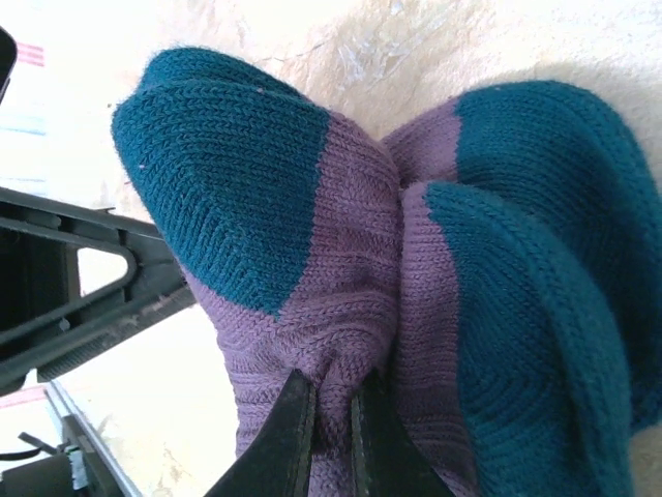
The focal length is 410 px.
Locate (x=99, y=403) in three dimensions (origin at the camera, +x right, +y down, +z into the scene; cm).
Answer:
(-21.0, 14.4, 37.1)

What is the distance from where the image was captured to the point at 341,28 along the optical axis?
0.125 meters

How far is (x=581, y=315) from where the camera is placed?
2.55 inches

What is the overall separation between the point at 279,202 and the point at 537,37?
6.3 cm

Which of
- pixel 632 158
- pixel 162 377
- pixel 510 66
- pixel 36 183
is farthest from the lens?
pixel 36 183

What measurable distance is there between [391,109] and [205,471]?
19.5 cm

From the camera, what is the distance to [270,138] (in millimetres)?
75

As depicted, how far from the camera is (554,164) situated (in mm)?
74

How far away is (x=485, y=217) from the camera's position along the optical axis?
0.244ft

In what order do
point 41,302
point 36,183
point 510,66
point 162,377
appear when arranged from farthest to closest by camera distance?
point 36,183 > point 162,377 > point 41,302 > point 510,66

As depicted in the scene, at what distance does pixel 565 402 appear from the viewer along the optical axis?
6.8 centimetres

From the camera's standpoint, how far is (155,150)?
0.231 feet

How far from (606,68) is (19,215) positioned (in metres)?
0.144

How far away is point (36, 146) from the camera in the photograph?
592mm

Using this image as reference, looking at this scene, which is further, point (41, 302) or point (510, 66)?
point (41, 302)

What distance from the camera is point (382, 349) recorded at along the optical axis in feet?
0.269

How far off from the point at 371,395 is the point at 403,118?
0.072m

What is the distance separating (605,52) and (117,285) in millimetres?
121

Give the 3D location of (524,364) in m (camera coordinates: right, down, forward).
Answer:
(0.035, 0.021, 0.072)

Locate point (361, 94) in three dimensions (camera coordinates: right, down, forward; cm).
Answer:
(1.0, -4.5, 12.0)

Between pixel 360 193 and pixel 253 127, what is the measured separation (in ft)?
0.080

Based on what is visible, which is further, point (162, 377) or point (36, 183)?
point (36, 183)
